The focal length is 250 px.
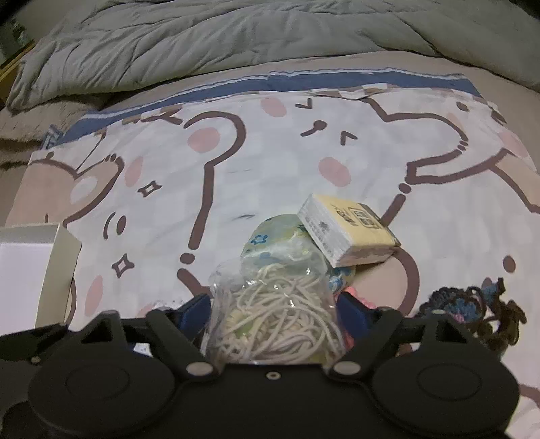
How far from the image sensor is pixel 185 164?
0.29m

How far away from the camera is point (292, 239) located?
0.655ft

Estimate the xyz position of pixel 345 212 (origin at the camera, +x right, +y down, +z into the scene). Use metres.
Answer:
(0.051, -0.017, 0.180)

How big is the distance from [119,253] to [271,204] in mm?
177

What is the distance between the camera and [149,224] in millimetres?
253

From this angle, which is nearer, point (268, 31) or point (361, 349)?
point (361, 349)

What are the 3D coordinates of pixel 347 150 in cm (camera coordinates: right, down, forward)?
(8.2, -9.6, 26.9)

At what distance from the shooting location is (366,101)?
0.30 metres

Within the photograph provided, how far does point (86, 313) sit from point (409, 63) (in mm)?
679

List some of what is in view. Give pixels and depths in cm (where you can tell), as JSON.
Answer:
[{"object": "grey duvet", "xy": [236, 41], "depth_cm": 40.1}, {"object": "flower-print pouch", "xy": [277, 240], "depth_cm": 20.2}, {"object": "yellow box", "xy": [348, 233], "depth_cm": 15.9}, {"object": "white box", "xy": [37, 267]}]

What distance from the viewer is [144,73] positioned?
418mm

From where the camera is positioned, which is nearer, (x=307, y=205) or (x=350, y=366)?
(x=350, y=366)

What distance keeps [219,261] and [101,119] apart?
0.42 metres

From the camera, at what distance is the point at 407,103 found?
290 mm

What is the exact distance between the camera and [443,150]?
0.814ft

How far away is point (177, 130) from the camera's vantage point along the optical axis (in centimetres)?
31.4

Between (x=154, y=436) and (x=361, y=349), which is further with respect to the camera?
(x=361, y=349)

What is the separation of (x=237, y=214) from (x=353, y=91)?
0.26 meters
